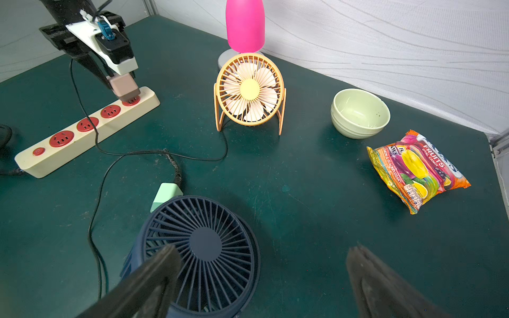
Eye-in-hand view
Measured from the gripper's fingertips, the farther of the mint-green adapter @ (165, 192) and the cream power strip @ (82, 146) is the cream power strip.
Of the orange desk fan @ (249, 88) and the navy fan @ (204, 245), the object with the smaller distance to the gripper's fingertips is the navy fan.
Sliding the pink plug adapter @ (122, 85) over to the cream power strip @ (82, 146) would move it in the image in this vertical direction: down.
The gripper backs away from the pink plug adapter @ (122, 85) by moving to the right.
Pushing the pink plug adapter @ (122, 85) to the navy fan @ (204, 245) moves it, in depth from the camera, closer
